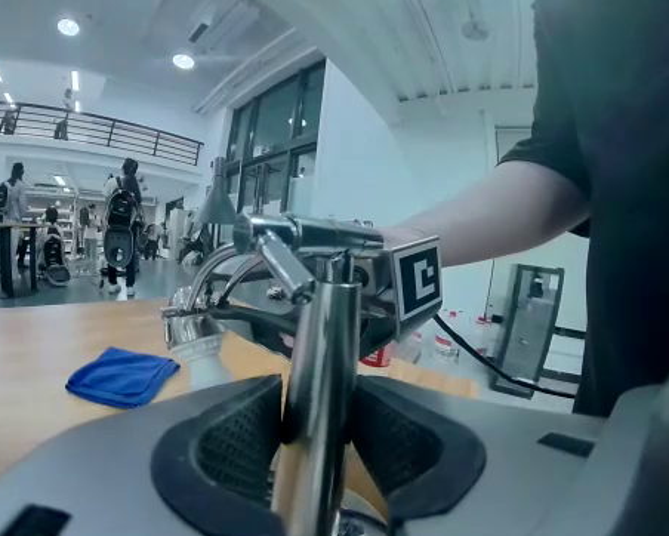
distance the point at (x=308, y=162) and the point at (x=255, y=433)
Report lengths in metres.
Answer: Estimated: 4.03 m.
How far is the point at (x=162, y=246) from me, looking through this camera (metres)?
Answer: 4.55 m.
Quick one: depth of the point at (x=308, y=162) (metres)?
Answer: About 3.62 m.
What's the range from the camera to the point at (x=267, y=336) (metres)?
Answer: It's 0.16 m away.
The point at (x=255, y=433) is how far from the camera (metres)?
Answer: 0.08 m or so.
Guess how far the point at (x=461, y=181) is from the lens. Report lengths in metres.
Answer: Close to 2.19 m.
